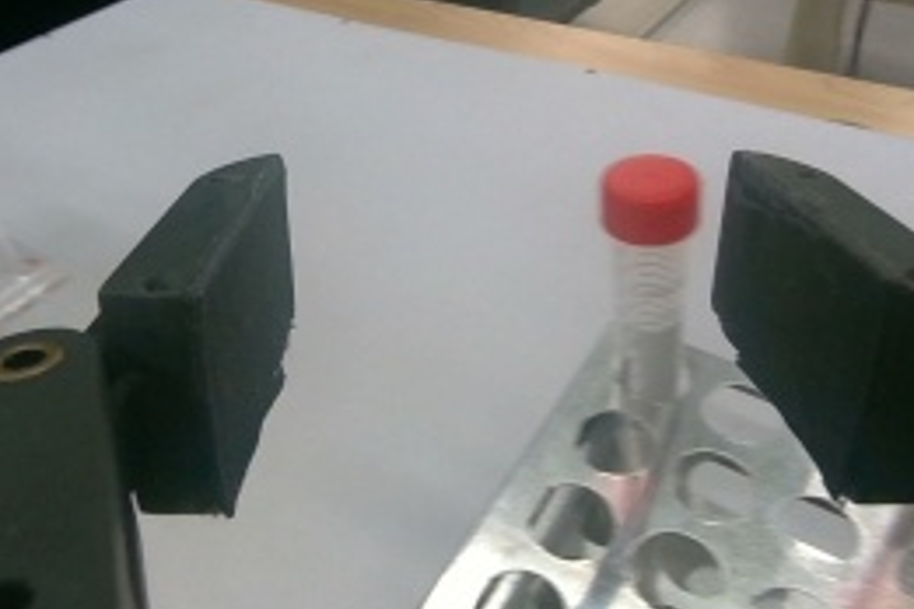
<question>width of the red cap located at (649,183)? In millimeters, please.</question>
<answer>approximately 19 mm</answer>
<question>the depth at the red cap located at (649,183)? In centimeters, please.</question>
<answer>approximately 15.9 cm</answer>
